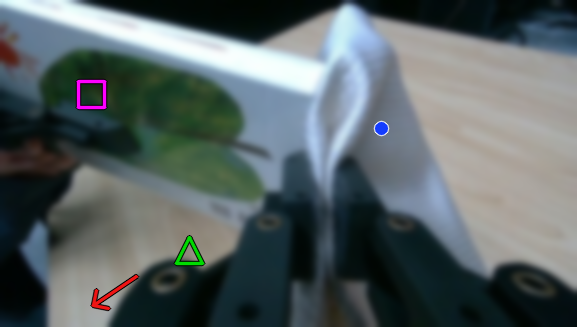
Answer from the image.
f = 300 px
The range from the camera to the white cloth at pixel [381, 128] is 0.111 m.
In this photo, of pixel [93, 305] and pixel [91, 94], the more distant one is pixel [93, 305].
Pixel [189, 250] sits 0.266 m from the camera.
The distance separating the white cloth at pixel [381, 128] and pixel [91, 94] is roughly 0.129 m.
